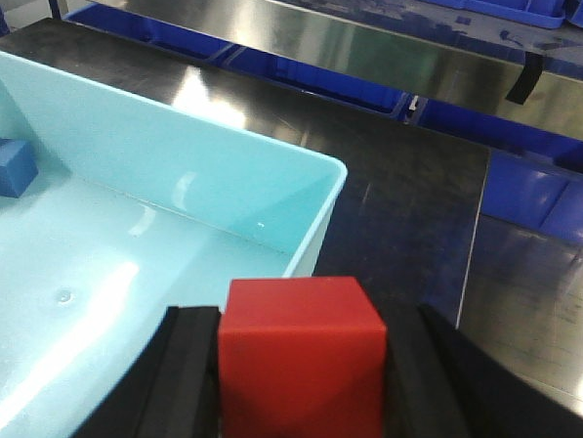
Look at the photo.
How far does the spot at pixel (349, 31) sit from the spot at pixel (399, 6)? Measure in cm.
About 12 centimetres

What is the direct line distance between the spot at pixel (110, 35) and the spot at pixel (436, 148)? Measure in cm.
About 45 centimetres

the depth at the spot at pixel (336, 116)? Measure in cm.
About 56 centimetres

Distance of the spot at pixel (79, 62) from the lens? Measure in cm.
About 59 centimetres

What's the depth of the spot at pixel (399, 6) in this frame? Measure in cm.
About 58 centimetres

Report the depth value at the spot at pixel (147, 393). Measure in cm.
About 8 centimetres

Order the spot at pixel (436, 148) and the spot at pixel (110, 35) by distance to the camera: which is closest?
The spot at pixel (436, 148)

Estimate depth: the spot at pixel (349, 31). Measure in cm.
About 50 centimetres

